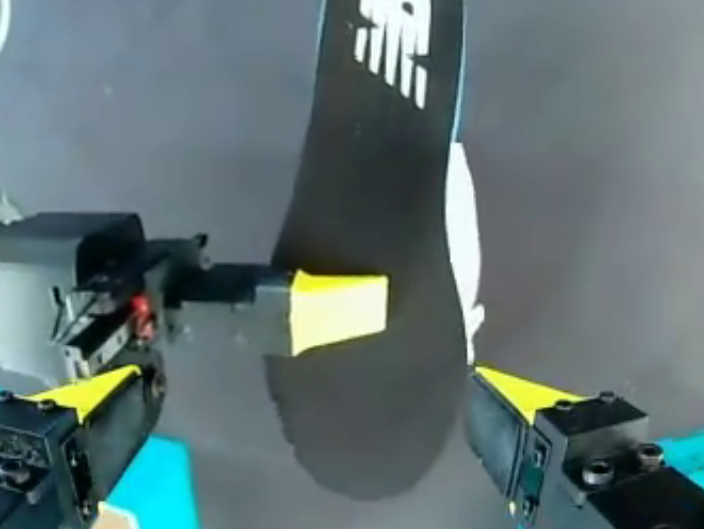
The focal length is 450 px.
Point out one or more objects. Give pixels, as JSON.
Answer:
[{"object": "insole", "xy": [368, 259]}]

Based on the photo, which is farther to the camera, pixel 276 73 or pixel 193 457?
pixel 193 457

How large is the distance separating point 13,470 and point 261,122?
0.394 meters

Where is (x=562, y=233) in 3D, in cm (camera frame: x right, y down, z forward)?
(20.9, -2.5, 41.3)

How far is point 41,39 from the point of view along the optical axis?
400 millimetres

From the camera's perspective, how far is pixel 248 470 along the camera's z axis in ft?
1.571

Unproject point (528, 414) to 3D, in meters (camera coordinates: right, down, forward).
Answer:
(0.034, 0.030, 0.080)

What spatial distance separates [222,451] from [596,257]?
1.491 feet

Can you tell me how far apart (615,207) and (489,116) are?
0.165 metres

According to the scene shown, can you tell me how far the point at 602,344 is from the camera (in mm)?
430

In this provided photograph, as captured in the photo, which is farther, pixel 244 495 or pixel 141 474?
pixel 244 495

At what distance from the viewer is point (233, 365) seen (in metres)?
0.455

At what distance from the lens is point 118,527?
0.510 m

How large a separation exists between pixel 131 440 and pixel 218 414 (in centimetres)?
39.6

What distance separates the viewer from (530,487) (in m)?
0.075

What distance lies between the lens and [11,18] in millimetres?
395

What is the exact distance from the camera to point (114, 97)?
0.411 m

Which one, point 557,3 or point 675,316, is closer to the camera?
point 557,3
